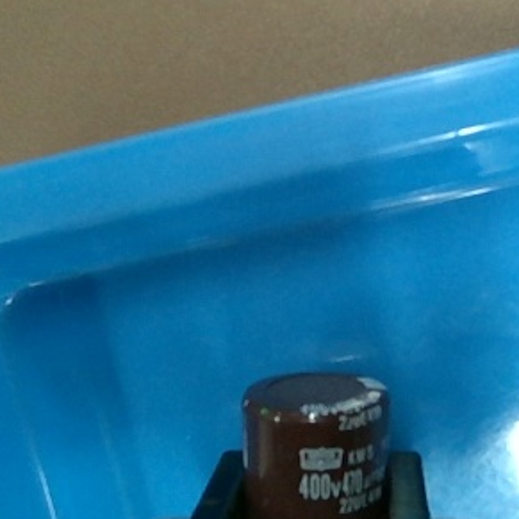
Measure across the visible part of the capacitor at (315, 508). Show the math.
Actual size ~ 2.8 cm
Endpoints: (247, 508), (387, 508)
Apparent size = 387 - 247 = 140 px
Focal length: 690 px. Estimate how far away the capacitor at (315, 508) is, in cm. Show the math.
Depth = focal length * actual size / apparent size = 690 * 2.8 / 140 = 13.8 cm
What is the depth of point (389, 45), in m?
0.15
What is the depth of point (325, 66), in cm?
15.4
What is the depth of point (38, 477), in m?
0.16
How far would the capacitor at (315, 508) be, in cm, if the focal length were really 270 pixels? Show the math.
Depth = focal length * actual size / apparent size = 270 * 2.8 / 140 = 5.4 cm
